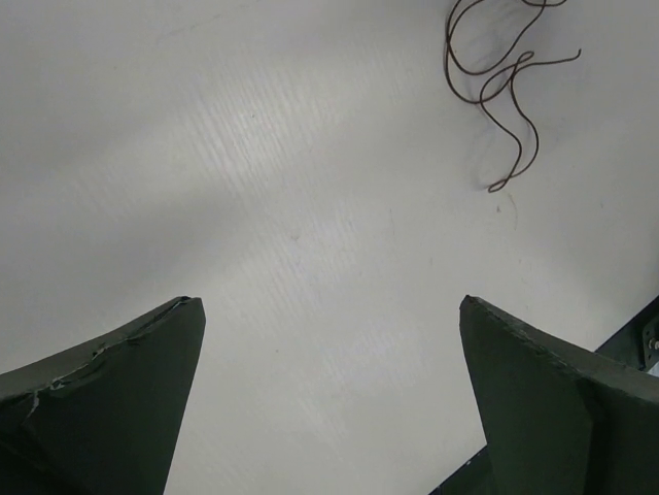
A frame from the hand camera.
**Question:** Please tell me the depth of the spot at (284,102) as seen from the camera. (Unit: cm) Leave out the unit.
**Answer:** 27.5

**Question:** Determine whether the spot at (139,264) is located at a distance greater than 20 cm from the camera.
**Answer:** yes

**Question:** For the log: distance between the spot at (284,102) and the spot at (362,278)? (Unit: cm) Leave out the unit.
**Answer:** 13.6

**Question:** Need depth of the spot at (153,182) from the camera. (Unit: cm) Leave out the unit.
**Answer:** 25.4

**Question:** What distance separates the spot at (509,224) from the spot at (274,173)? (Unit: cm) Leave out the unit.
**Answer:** 21.6

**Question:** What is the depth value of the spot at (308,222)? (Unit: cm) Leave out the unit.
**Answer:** 30.1

